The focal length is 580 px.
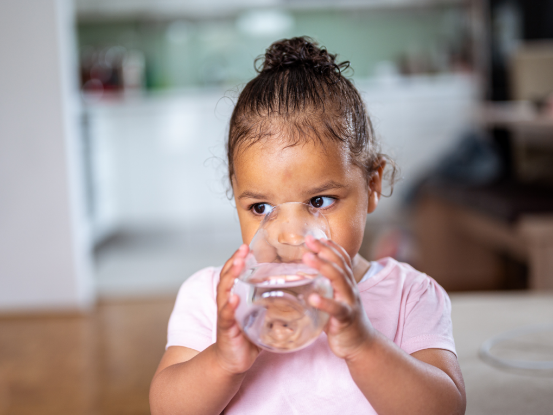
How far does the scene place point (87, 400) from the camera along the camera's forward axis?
1.62 metres

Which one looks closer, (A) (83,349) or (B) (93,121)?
(A) (83,349)

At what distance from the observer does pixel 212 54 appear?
174 inches

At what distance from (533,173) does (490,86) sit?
1.57m

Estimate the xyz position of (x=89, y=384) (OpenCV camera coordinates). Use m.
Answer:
(-0.57, 0.54, 1.73)

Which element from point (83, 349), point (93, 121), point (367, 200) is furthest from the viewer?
point (93, 121)

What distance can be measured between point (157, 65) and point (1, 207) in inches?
93.7

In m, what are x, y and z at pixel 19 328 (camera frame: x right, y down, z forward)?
(-1.02, 0.48, 2.25)

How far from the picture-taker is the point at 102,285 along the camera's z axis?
9.26 ft

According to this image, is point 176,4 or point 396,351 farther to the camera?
point 176,4

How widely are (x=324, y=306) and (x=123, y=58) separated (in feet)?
13.0

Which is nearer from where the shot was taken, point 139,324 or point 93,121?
point 139,324

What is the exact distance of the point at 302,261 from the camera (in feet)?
1.73

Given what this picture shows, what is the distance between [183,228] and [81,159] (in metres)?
1.37

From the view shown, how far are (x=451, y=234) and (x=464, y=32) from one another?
2164 millimetres

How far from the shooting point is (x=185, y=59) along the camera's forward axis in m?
4.44

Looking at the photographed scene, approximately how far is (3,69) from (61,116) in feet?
0.93

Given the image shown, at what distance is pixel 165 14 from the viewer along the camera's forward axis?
4.24m

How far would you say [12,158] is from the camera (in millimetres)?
2305

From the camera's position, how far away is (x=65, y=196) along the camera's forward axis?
234cm

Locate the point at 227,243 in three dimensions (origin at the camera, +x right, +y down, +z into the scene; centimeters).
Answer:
(-32, 24, 381)

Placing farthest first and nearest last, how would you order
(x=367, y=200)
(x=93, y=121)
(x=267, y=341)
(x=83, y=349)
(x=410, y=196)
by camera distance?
(x=93, y=121) → (x=410, y=196) → (x=83, y=349) → (x=367, y=200) → (x=267, y=341)

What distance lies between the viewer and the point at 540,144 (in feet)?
7.67
